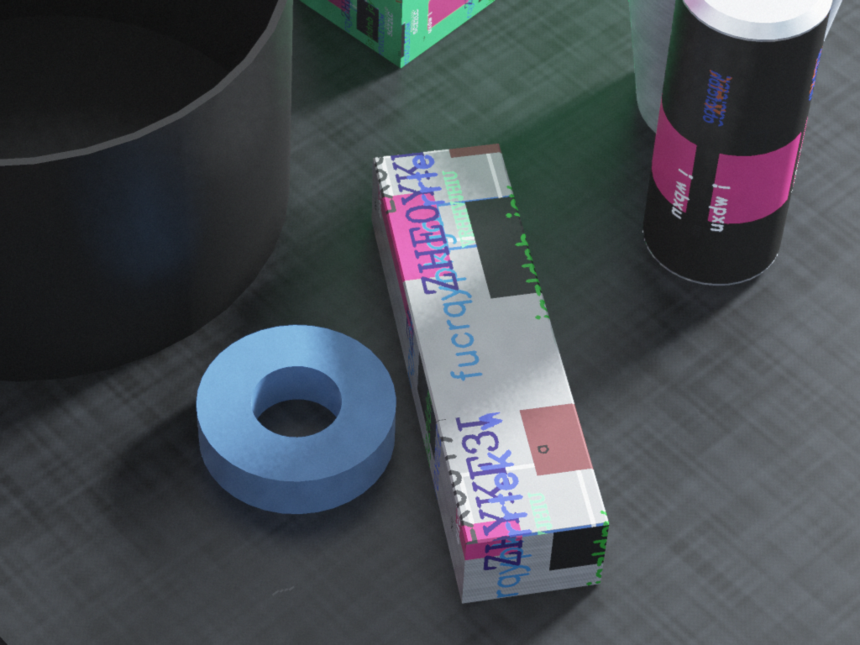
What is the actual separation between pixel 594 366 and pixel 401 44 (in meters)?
0.172

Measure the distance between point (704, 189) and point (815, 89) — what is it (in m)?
0.136

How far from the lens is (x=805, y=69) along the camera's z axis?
0.825 m

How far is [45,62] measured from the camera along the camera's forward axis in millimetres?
967

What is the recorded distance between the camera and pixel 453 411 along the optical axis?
816 mm

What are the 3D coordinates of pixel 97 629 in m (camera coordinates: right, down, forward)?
(-0.111, 0.103, 0.798)

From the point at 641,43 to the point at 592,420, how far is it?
158mm

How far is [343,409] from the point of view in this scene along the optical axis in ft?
2.747

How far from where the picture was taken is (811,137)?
95.8 centimetres

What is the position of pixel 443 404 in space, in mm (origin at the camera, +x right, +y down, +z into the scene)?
(4, 28, 818)

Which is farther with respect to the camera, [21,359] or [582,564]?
[21,359]

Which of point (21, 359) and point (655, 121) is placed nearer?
point (21, 359)

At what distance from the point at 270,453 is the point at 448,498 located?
65 mm

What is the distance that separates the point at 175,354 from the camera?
876 mm

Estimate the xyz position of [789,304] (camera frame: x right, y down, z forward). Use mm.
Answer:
(136, -7, 901)

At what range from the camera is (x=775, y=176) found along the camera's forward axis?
2.826ft

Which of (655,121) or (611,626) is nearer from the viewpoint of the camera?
(611,626)

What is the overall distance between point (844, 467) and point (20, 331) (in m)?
0.297

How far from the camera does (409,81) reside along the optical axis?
97.2cm

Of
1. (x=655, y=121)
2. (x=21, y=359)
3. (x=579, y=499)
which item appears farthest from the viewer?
(x=655, y=121)

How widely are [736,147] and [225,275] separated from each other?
0.191 metres

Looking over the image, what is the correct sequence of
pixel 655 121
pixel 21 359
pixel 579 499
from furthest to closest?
pixel 655 121 → pixel 21 359 → pixel 579 499

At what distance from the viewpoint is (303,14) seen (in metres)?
0.996
